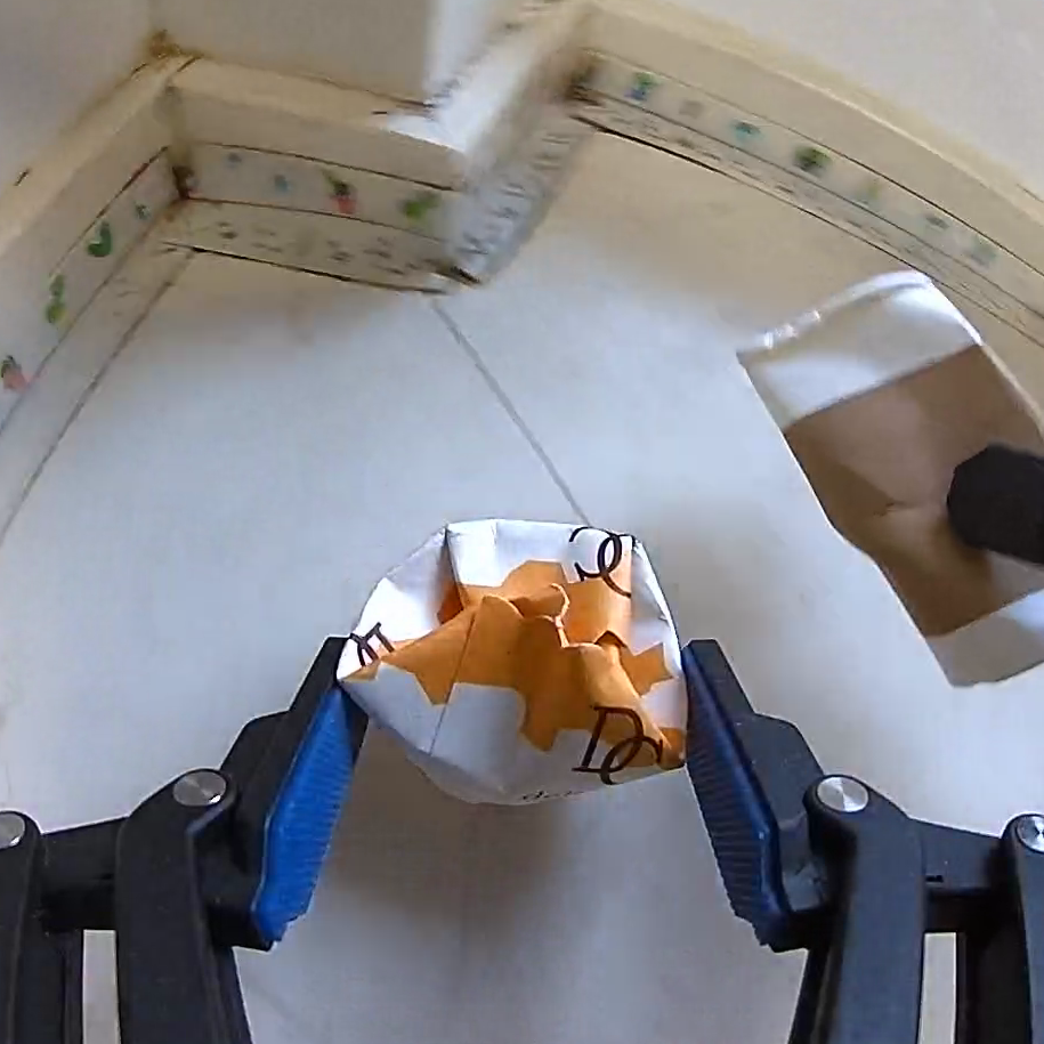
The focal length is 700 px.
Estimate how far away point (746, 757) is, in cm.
8.4
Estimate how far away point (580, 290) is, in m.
0.17
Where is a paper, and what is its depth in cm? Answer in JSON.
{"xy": [517, 652], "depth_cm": 10.1}
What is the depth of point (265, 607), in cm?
12.8
